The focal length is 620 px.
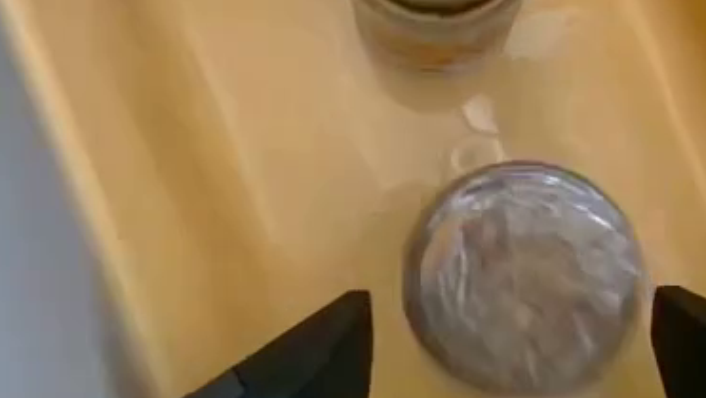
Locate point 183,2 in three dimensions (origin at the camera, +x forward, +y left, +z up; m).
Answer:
(0.152, 0.038, 0.045)

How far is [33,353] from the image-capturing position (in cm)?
15.0

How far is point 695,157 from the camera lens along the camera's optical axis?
0.13 m

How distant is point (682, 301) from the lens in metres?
0.09

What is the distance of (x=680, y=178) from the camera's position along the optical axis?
13.4 cm

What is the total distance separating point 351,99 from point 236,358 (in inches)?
2.47

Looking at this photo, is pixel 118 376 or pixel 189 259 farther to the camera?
pixel 118 376

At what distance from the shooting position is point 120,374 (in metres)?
0.15

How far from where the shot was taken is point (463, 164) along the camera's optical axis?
141 mm

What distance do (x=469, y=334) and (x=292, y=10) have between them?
0.301ft

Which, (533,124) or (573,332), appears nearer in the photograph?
(573,332)

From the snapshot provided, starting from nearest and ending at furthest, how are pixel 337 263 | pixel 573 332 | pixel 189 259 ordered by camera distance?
pixel 573 332
pixel 189 259
pixel 337 263

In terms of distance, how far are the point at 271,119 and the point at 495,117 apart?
0.05 metres

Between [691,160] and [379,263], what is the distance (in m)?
0.08

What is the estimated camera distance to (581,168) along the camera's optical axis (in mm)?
138

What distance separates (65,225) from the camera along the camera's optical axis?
0.496 feet

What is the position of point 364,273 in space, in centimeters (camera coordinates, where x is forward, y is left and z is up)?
(14.2, -0.3, -1.7)
